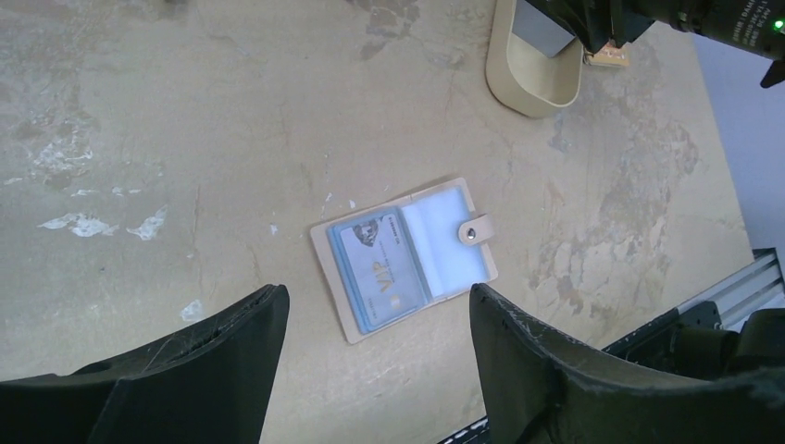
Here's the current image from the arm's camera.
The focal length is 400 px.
Right now, the white credit card is 19.9 cm from the gripper tips.
